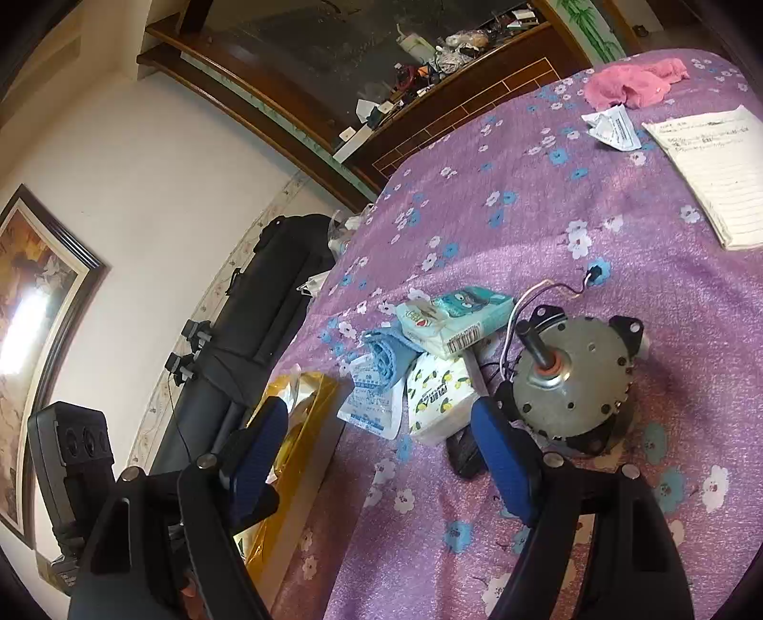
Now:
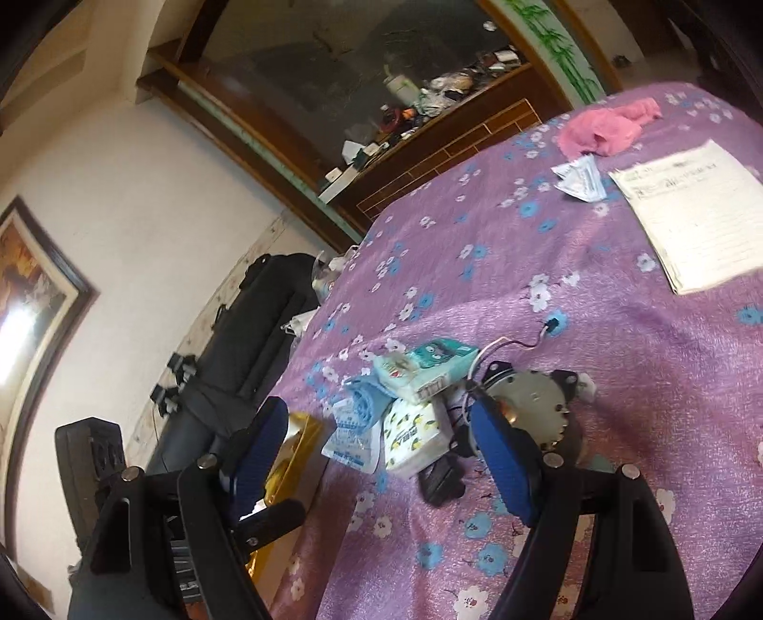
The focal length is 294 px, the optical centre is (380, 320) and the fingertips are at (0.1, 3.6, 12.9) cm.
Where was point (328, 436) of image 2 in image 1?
[345, 397]
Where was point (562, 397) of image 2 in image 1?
[625, 349]
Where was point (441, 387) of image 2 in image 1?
[474, 339]
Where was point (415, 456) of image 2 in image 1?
[444, 419]
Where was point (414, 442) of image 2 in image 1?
[443, 403]
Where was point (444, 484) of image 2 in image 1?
[477, 453]
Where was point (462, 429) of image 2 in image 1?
[505, 386]
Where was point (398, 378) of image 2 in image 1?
[425, 328]
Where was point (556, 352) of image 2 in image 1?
[603, 302]
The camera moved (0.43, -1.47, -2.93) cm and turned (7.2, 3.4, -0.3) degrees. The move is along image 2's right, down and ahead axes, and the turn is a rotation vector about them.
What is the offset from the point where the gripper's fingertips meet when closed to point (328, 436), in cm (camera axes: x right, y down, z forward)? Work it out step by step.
Match in image 1: (345, 397)
Lens distortion: small
Corrected for the turn = (345, 397) rotated by (-7.2, -3.4, 0.3) degrees = (325, 439)
Shift in x = 325 - 328 = -3 px, too small to triangulate
Depth: about 31.1 cm
Right of the camera: about -5.8 cm
Down from the camera: about 13.2 cm
From the fingertips = (right, down, depth) - fingertips = (-5.8, 13.2, 31.1) - (0.1, 3.6, 12.9) = (-5.9, 9.6, 18.2) cm
Would closing now pinch that exact spot? no
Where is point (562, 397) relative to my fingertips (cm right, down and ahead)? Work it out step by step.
Match in image 1: (625, 349)
Lens distortion: too large to triangulate
Depth: about 12.2 cm
Right of the camera: about 9.1 cm
Down from the camera: about 3.9 cm
From the fingertips = (right, down, depth) - fingertips = (9.1, 3.9, 12.2) - (0.1, 3.6, 12.9) = (9.0, 0.3, -0.7) cm
Would closing now pinch that exact spot? no
